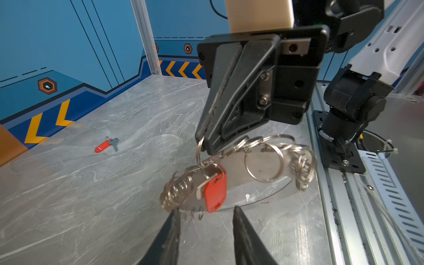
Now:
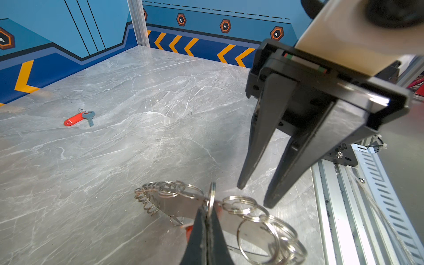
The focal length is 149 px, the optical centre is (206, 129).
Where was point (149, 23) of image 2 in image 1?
[160, 55]
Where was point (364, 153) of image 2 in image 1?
[373, 159]
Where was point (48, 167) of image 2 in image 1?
[84, 189]
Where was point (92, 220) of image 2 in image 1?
[121, 233]
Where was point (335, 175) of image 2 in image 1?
[343, 183]
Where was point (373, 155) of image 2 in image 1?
[383, 161]
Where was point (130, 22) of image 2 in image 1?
[144, 56]
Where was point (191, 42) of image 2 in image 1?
[198, 66]
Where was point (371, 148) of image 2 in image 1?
[381, 154]
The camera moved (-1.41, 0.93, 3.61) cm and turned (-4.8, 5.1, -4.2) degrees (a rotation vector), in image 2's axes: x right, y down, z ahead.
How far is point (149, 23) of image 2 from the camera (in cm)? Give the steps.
Same point in image 1: (160, 55)
Lens distortion: small, but non-square pixels can throw off triangulation
Depth by eye ≈ 69.4 cm
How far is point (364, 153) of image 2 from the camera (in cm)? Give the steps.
Same point in image 1: (373, 159)
Lens distortion: small
Corrected for the turn = (373, 159) rotated by (4.8, -5.1, 4.2) degrees = (342, 155)
Disparity in x = 342 - 364 = -22 px
Pixels from centre = 342 - 206 = 136 px
Depth = (focal length * move right - pixels from centre * move ahead) / disparity = (149 * (-1.41) - 136 * 3.61) / (-22) = (-210.09 - 490.96) / (-22) = -701.05 / (-22) = 31.9 cm
